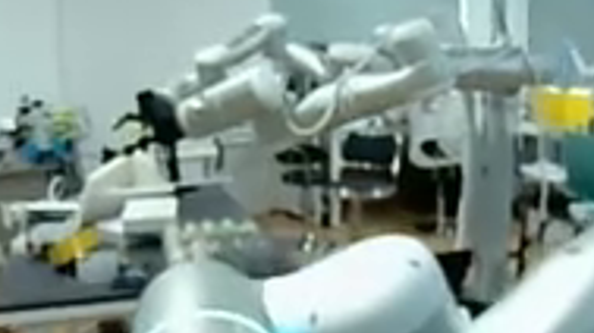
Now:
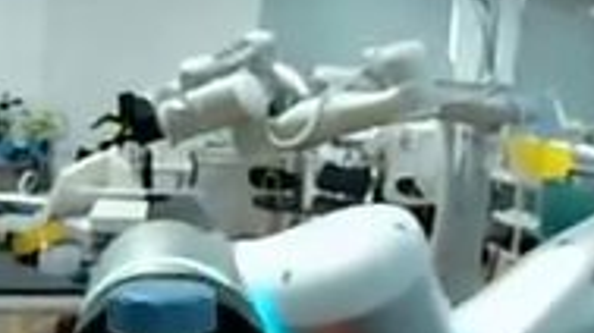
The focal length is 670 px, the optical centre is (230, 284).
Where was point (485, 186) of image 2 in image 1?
[509, 146]
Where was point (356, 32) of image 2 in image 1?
[367, 2]
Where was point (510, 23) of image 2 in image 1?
out of view
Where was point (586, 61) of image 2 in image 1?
out of view
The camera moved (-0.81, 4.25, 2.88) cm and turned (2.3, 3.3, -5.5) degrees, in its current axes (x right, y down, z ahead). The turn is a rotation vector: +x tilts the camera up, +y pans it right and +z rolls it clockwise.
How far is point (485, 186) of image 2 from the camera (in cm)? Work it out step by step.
In image 1: (509, 146)
Lens distortion: too large to triangulate
Depth by eye ≈ 218.1 cm
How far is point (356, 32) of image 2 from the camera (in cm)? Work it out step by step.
In image 1: (367, 2)
Lens distortion: too large to triangulate
Depth by eye ≈ 502.0 cm
